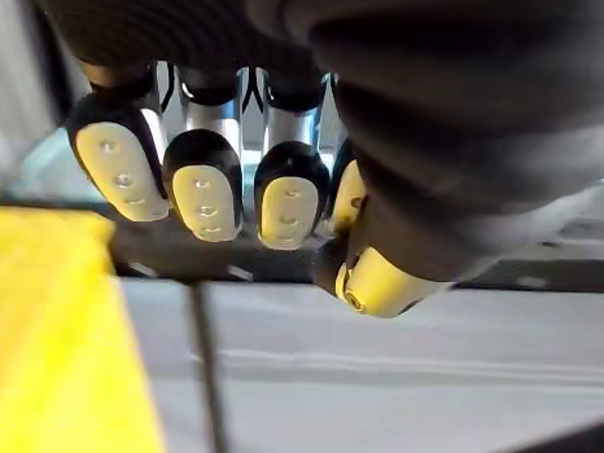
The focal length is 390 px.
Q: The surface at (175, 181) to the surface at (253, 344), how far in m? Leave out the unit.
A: 0.19
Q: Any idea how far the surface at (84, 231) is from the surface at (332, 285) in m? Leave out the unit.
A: 0.09
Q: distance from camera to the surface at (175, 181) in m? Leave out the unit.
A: 0.11
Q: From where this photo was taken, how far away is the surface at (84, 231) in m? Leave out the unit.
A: 0.14
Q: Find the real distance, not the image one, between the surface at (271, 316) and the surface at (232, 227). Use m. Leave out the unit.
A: 0.14
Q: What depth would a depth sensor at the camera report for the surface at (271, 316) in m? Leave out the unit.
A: 0.25
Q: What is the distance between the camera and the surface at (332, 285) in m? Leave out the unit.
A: 0.12
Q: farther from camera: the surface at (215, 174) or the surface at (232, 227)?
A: surface at (232, 227)
